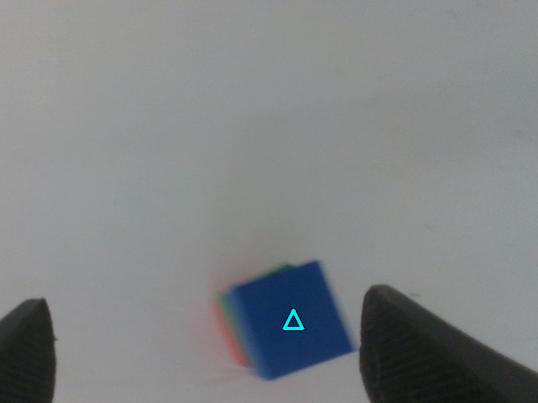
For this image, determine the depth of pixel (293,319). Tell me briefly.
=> Approximately 26.9 centimeters.
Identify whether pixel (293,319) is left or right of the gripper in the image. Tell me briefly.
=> Right, I think.
